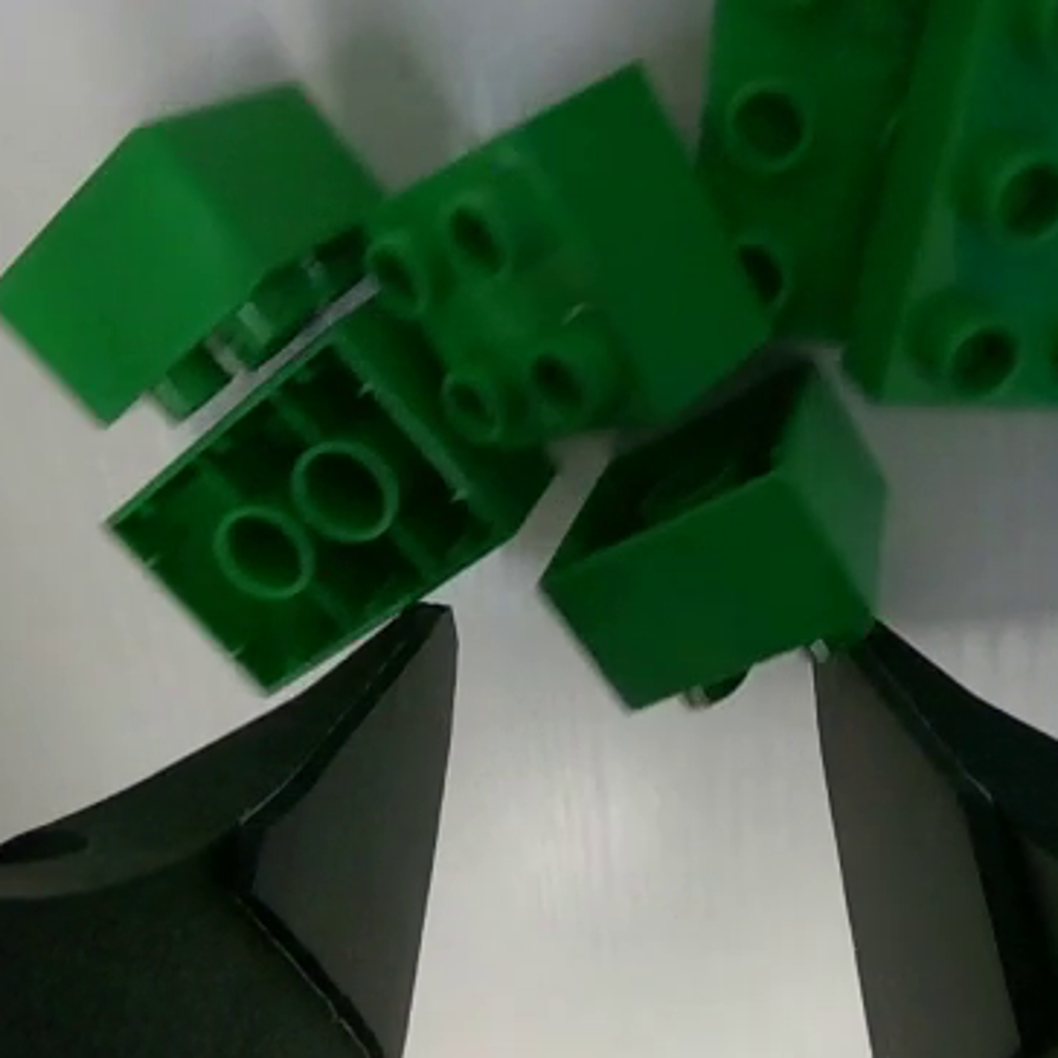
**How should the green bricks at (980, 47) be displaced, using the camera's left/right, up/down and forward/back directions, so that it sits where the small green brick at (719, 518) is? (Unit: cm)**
left 2.2cm, down 4.2cm and forward 1.9cm

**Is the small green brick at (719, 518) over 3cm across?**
yep

